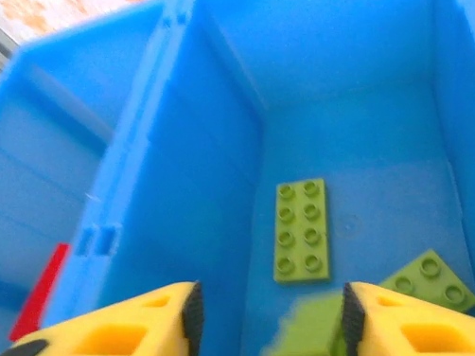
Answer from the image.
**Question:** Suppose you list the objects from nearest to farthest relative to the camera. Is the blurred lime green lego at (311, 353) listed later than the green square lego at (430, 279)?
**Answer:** No

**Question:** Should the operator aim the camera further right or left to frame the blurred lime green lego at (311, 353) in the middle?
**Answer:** Right

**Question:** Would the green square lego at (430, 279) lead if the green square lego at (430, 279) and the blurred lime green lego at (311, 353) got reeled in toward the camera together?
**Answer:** No

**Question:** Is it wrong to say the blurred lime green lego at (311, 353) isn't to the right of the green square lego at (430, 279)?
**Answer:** No

